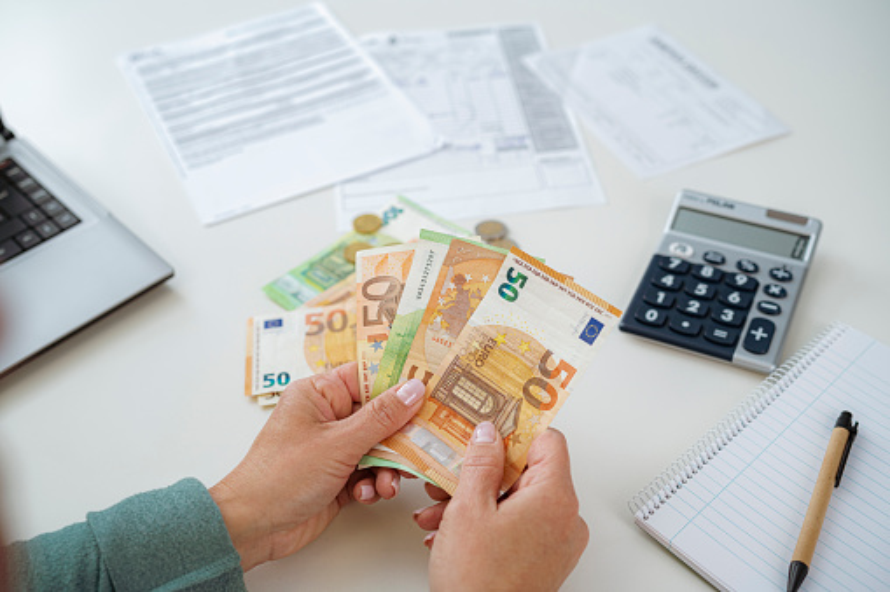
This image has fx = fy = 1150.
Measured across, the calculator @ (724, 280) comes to 5 inches.
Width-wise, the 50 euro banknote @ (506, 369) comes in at 3 inches.
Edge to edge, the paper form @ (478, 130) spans 8 inches.
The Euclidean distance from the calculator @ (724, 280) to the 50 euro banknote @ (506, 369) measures 7 inches.
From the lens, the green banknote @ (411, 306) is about 25 inches away.
